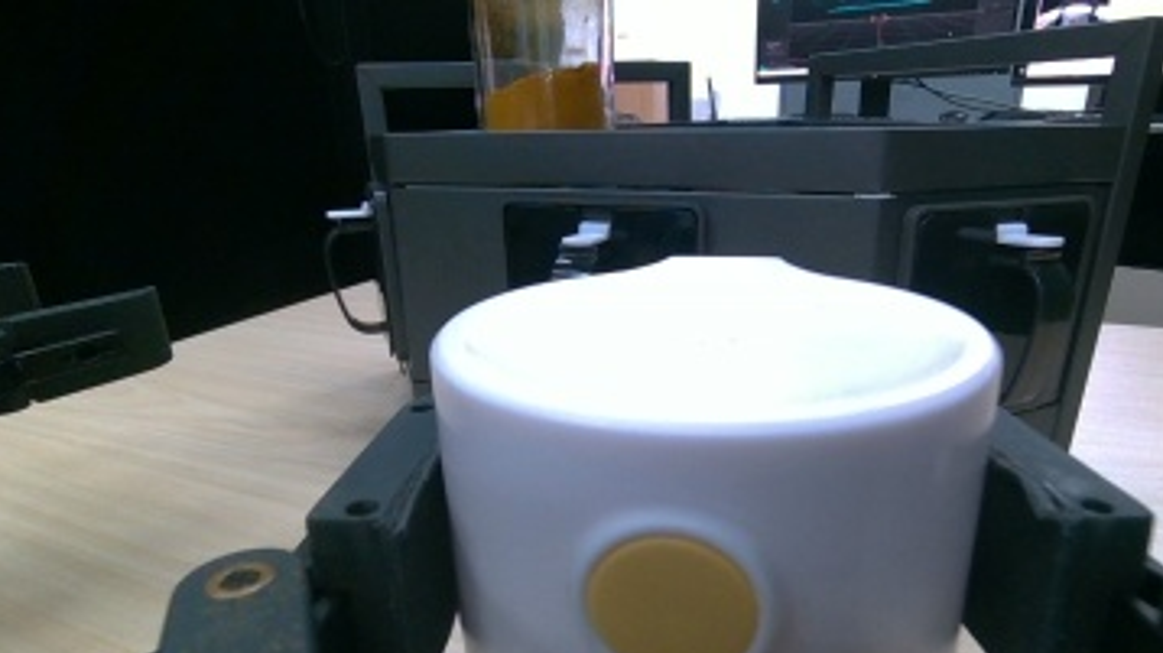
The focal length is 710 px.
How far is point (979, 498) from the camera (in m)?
0.08
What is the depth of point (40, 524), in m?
0.30
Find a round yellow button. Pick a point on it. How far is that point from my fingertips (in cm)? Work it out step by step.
Where the fingertips would meet: pixel (684, 431), depth ≈ 11.2 cm
Round yellow button: pixel (716, 570), depth ≈ 6.1 cm
Ahead = object depth - fingertip depth = 6.1 - 11.2 = -5.1 cm
Right of the fingertips ≈ -0.1 cm
Down from the fingertips ≈ 0.9 cm
Total distance = √(ahead² + right² + down²) = √((-5.1)² + (-0.1)² + 0.9²) = 5.2 cm
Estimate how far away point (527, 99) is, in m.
0.29
